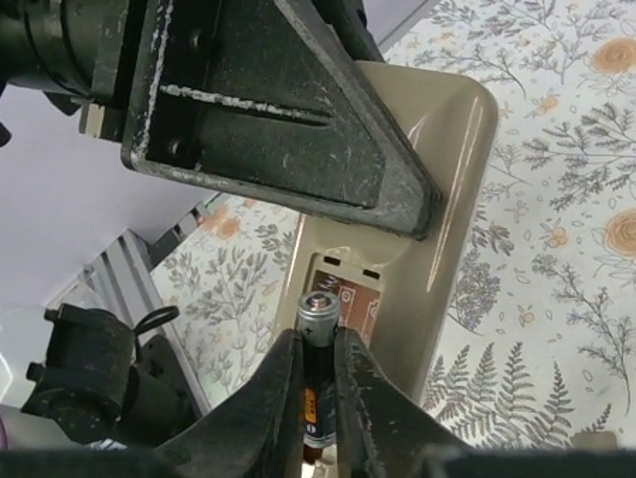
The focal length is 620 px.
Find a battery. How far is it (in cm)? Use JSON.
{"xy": [319, 311], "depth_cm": 14.3}
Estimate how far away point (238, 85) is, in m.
0.170
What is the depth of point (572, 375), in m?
0.390
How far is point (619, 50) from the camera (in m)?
0.514
